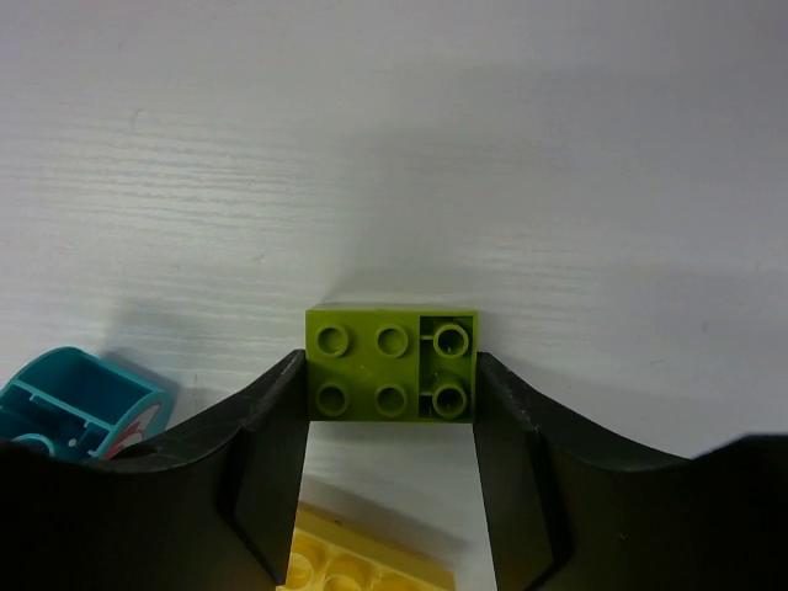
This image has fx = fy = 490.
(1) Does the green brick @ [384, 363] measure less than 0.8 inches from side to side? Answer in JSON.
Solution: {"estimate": false}
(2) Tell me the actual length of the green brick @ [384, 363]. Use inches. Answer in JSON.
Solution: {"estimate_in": 1.8}
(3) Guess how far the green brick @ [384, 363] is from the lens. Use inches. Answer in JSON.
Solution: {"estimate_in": 5.2}
